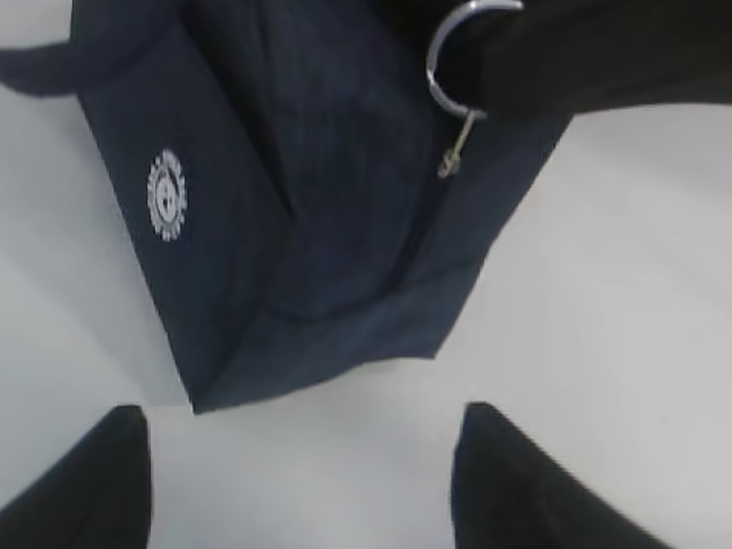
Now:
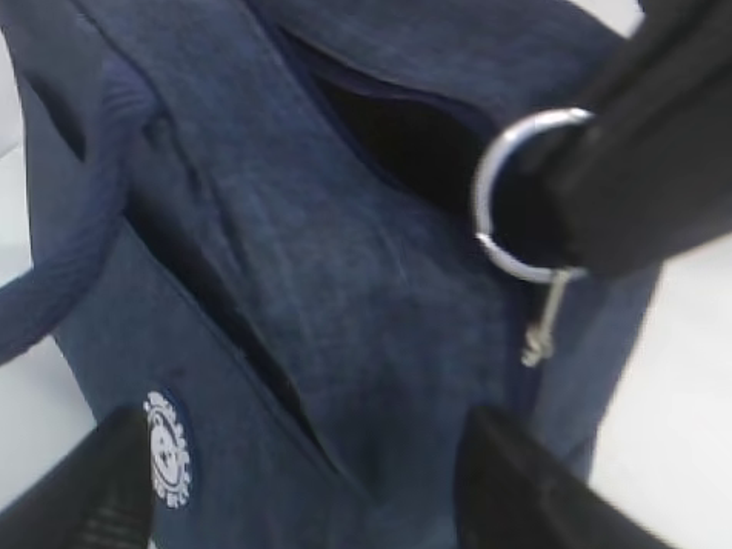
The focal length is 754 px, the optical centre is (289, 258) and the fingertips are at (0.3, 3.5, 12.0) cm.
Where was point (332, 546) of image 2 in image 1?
[279, 273]
